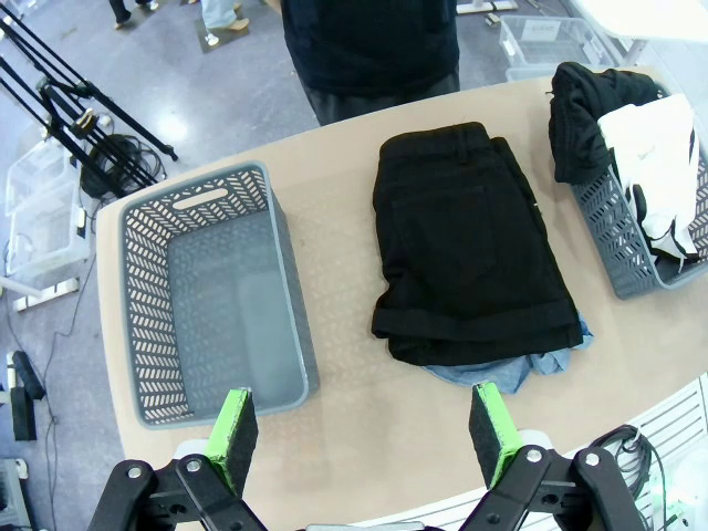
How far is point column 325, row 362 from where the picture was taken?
53.3 centimeters
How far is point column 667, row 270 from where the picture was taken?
50.3 centimeters
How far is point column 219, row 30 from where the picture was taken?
189.2 centimeters
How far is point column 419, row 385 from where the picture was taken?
51.2 centimeters
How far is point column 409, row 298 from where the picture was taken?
48.6 centimeters
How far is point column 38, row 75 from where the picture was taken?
204.8 centimeters
